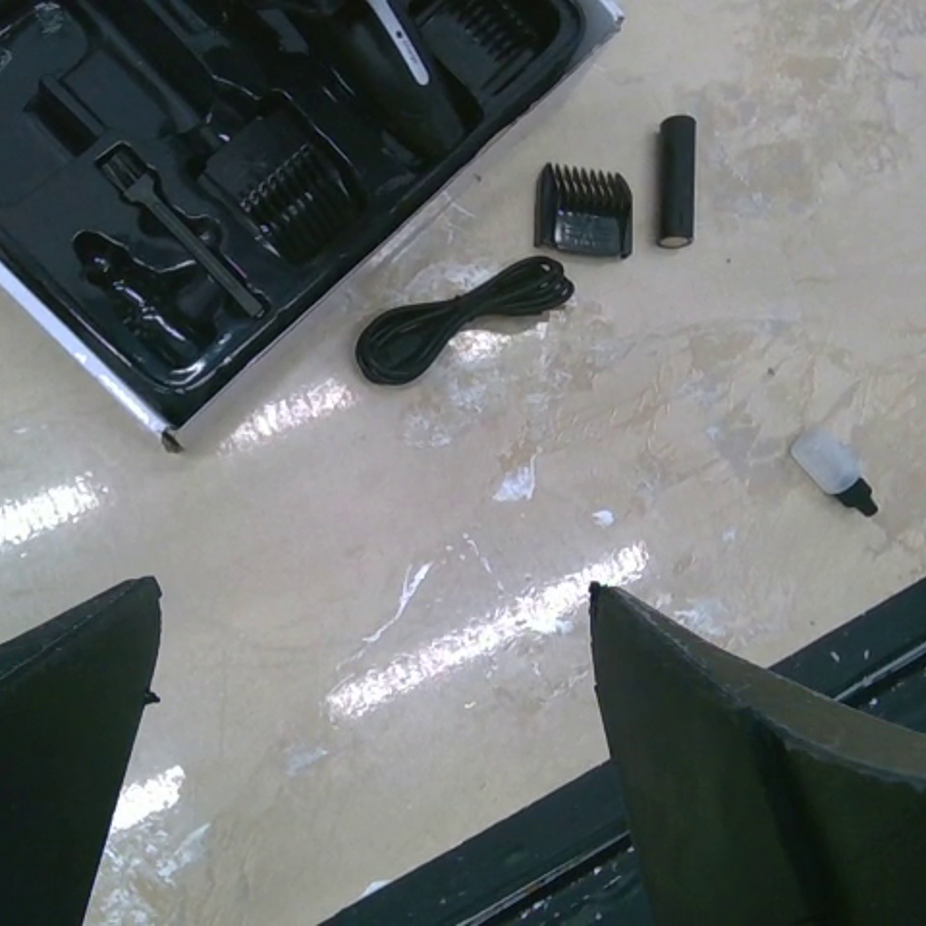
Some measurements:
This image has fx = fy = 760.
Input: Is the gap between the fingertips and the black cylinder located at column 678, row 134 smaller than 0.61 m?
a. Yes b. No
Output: a
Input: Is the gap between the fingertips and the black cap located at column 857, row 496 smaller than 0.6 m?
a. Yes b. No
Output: a
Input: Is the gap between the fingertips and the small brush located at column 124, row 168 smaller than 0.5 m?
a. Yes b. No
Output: a
